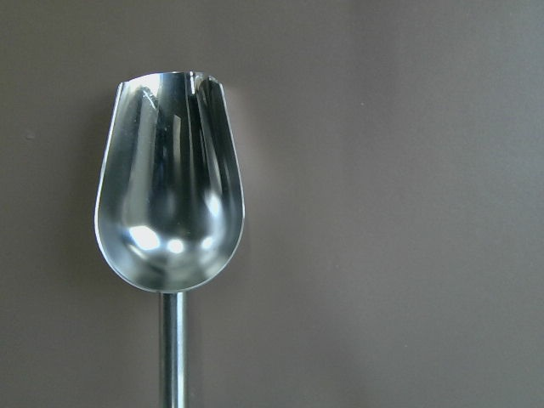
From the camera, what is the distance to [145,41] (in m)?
0.28

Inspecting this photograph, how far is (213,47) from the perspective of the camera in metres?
0.27

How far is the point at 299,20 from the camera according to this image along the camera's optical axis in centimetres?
26.5

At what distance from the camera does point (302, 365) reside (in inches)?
11.85

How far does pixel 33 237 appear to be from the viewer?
0.30m

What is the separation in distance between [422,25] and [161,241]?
0.23m

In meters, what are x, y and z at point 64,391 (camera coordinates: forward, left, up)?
(0.321, 0.172, -0.155)

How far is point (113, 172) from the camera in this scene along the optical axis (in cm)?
26.9

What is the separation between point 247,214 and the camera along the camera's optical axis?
288mm

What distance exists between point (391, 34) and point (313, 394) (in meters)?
0.27

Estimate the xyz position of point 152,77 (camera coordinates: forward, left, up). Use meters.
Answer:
(0.269, 0.082, 0.086)

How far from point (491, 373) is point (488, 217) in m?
0.12

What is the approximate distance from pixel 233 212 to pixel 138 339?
133 millimetres

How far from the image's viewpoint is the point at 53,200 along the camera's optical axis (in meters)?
0.30

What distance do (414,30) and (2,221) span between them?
1.090 feet

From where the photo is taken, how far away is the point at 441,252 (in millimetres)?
279

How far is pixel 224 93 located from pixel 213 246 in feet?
0.35

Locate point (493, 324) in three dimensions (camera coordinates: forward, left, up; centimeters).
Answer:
(28.4, -15.9, -8.8)
